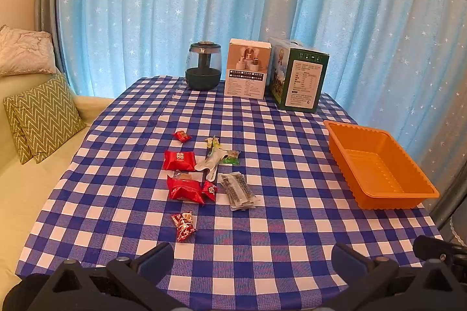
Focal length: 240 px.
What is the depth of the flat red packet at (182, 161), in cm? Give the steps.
Physical span: about 6.3 cm
Opposite edges: (164, 160), (196, 162)
Span in the image = sqrt((196 - 164)^2 + (162 - 160)^2) = 32 px
Distance = focal length * physical span / span in the image = 240 * 6.3 / 32 = 47.2 cm
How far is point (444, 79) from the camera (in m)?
0.805
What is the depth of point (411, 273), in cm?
7.6
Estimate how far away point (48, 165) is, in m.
0.860
